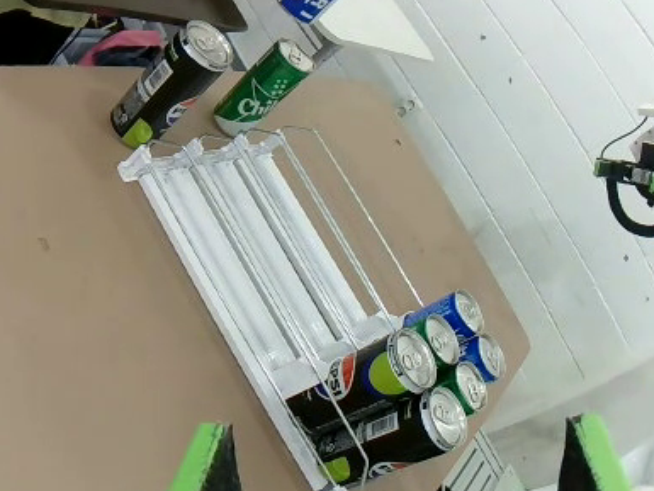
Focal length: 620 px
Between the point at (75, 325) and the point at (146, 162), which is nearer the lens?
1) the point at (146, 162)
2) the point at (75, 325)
2
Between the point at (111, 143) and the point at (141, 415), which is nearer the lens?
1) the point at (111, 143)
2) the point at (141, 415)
2
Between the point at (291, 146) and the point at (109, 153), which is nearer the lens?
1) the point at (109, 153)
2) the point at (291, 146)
1
